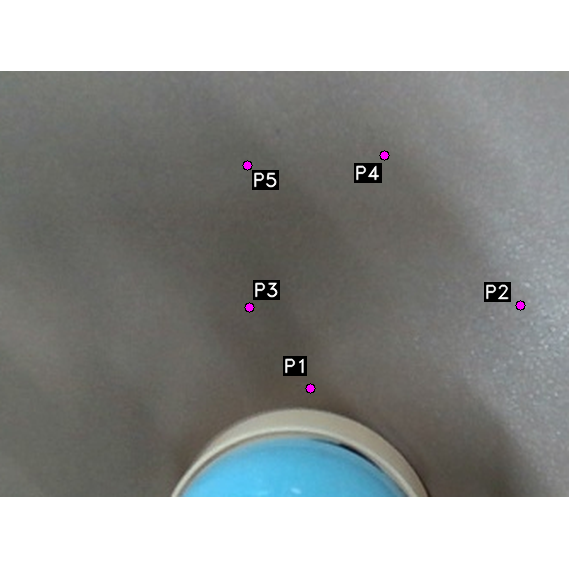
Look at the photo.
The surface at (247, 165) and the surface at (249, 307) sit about 3.2 centimeters from each other.
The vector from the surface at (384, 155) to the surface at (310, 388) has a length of 5.5 centimeters.
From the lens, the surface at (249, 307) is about 15.1 centimeters away.
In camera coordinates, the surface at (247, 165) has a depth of 14.8 centimeters.
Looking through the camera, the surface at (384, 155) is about 14.4 centimeters away.
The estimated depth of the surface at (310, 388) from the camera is 15.1 centimeters.
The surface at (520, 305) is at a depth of 14.3 centimeters.
